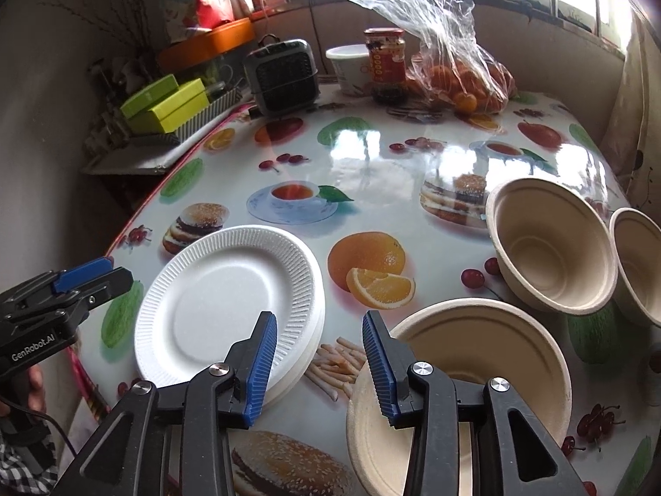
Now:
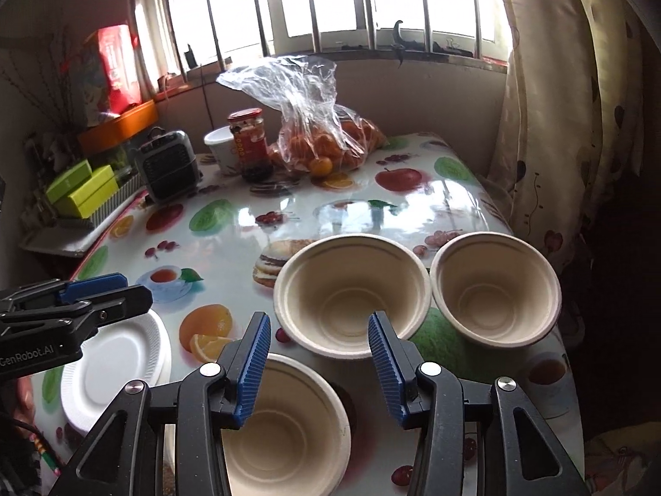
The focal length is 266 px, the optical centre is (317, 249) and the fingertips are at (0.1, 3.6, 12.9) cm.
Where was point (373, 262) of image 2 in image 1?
[560, 214]
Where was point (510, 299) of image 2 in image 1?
[644, 284]
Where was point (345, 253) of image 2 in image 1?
[536, 196]
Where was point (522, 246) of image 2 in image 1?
[660, 235]
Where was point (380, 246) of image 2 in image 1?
[569, 198]
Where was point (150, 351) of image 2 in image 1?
[293, 285]
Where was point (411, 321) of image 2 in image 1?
[604, 283]
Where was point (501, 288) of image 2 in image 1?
[639, 271]
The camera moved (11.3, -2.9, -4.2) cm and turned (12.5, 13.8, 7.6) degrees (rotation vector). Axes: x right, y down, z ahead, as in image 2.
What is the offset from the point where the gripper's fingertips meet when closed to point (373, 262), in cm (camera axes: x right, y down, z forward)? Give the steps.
Same point in image 1: (560, 214)
Lens distortion: too large to triangulate
Depth ≈ 25.4 cm
Right of the camera ≈ 5.5 cm
Down from the camera ≈ 1.3 cm
Offset = (right, down, depth) - fingertips = (5.5, 1.3, 25.4) - (0.1, 3.6, 12.9) = (5.4, -2.3, 12.5) cm
Is that point where the fingertips would close? no
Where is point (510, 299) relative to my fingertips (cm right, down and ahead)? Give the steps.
Same point in image 1: (644, 284)
Lens distortion: too large to triangulate
Depth ≈ 21.4 cm
Right of the camera ≈ 19.7 cm
Down from the camera ≈ 5.1 cm
Offset = (right, down, depth) - fingertips = (19.7, 5.1, 21.4) - (0.1, 3.6, 12.9) = (19.6, 1.5, 8.5) cm
Is that point where the fingertips would close? no
